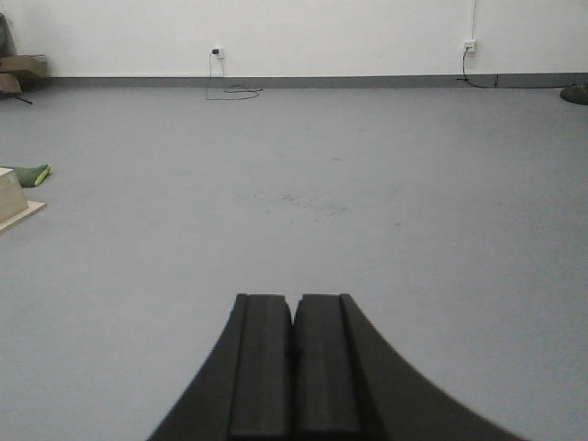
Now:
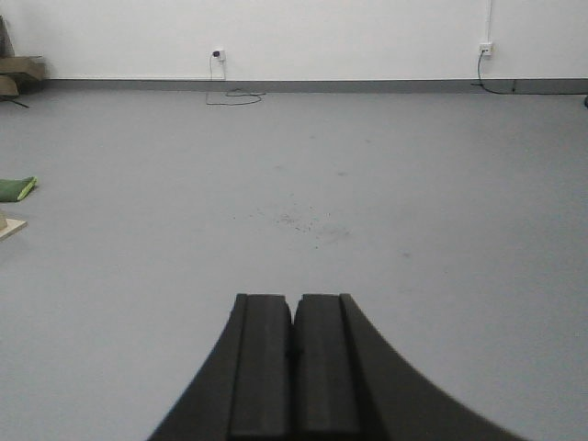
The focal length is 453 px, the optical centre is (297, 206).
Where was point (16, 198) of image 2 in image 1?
[33, 184]
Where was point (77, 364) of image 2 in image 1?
[107, 317]
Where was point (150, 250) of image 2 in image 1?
[164, 225]
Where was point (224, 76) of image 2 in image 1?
[223, 73]
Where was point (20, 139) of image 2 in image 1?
[28, 132]
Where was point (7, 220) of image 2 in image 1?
[28, 203]
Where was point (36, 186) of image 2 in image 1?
[50, 173]
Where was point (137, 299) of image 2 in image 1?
[156, 265]
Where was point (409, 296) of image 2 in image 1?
[400, 257]
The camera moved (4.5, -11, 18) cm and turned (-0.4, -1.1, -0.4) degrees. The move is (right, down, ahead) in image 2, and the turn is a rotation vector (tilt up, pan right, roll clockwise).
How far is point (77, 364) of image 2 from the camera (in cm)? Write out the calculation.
In image 1: (107, 317)
Lens distortion: small
Without the rotation = (107, 317) rotated by (0.4, 1.1, 0.4) degrees = (117, 312)
Shift in y = 312 - 364 = -52 px
Pixels from centre = 312 - 206 = 106 px
Depth = (focal length * move down - pixels from centre * move ahead) / shift = (453 * (-11) - 106 * 18) / (-52) = (-4983 - 1908) / (-52) = -6891 / (-52) = 132.5 cm
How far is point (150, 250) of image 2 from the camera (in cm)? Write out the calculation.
In image 1: (164, 225)
Lens distortion: small
Without the rotation = (164, 225) rotated by (0.4, 1.1, 0.4) degrees = (173, 221)
Shift in y = 221 - 250 = -29 px
Pixels from centre = 221 - 206 = 15 px
Depth = (focal length * move down - pixels from centre * move ahead) / shift = (453 * (-11) - 15 * 18) / (-29) = (-4983 - 270) / (-29) = -5253 / (-29) = 181.1 cm
